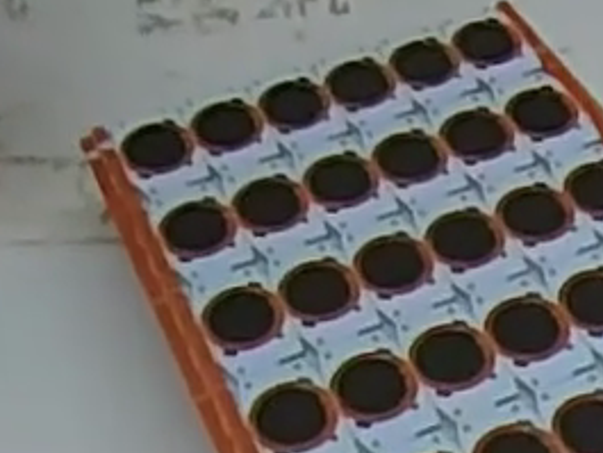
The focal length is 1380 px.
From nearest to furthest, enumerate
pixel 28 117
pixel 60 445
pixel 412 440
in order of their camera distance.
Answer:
pixel 412 440
pixel 60 445
pixel 28 117

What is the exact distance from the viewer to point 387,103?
0.35 metres

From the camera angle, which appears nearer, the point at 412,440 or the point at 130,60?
the point at 412,440

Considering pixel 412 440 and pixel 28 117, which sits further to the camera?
pixel 28 117

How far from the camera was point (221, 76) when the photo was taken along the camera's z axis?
0.43m

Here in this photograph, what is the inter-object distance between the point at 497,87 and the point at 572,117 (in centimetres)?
2.2

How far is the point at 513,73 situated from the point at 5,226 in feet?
0.47

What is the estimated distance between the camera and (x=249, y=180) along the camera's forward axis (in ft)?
1.11

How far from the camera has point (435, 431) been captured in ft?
0.92

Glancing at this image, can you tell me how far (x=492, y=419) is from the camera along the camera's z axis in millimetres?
280

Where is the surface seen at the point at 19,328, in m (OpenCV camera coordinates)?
(-0.072, 0.027, 0.360)

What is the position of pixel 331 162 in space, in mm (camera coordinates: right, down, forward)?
(7, -16, 339)

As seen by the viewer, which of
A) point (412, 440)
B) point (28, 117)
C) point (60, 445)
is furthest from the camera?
point (28, 117)

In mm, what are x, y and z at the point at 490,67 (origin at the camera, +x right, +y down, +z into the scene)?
(49, -41, 359)

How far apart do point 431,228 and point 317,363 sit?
47 mm

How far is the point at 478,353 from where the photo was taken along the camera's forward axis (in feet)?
0.96

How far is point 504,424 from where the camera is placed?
27.9cm

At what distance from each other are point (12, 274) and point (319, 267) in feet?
0.33

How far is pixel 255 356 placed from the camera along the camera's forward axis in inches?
11.73

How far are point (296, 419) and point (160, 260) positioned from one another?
0.06 metres

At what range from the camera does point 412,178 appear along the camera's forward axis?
0.33 m

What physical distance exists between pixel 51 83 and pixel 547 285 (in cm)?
19.0
